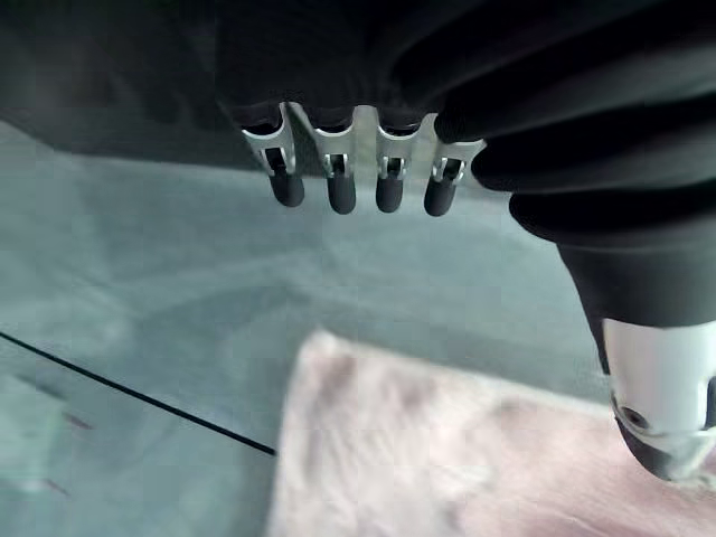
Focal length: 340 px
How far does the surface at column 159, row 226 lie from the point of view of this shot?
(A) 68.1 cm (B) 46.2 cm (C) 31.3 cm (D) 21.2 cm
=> (C)
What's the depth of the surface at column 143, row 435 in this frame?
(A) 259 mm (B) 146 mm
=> (A)
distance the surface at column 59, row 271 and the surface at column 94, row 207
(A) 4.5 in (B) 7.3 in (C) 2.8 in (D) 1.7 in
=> (C)
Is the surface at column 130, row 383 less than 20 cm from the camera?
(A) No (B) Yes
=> (A)
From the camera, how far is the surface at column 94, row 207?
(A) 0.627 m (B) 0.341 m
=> (B)
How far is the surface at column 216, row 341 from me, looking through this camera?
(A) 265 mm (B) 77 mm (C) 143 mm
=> (A)
